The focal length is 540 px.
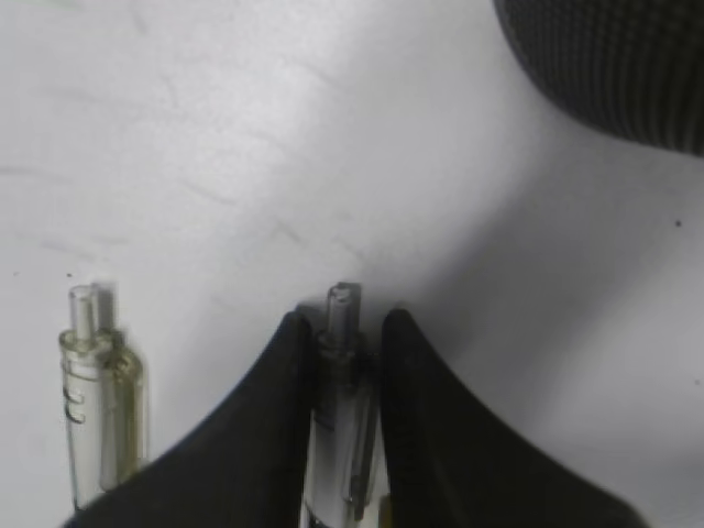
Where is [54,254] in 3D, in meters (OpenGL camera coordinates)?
(-0.062, -0.002, -0.113)

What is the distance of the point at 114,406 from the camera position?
119 mm

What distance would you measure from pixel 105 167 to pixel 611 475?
0.123m

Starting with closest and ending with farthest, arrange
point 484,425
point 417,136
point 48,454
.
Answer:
point 484,425, point 417,136, point 48,454

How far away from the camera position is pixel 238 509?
0.182 feet

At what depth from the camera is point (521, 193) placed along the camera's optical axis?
101 millimetres

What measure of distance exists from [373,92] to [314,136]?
0.014m

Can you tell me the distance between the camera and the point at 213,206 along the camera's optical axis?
10.7 centimetres

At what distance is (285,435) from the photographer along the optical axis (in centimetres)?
7.5

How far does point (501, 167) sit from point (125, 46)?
7.2 centimetres

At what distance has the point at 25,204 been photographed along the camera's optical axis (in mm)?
110

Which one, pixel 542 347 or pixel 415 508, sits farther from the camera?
pixel 542 347

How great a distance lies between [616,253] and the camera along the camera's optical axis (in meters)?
0.103

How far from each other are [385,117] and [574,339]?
5.8cm

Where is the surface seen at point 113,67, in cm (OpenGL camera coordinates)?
(-4.4, 3.2, -10.1)

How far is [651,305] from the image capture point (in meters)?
0.105

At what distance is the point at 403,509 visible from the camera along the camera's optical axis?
9.3 cm

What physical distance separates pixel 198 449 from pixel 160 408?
5.8 cm

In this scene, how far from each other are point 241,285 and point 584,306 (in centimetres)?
6.9

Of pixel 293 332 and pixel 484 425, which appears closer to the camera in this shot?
pixel 484 425

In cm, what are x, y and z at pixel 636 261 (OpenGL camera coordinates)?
(5.3, -0.3, -10.3)

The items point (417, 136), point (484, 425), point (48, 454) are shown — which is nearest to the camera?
point (484, 425)

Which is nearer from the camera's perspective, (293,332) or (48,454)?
(293,332)
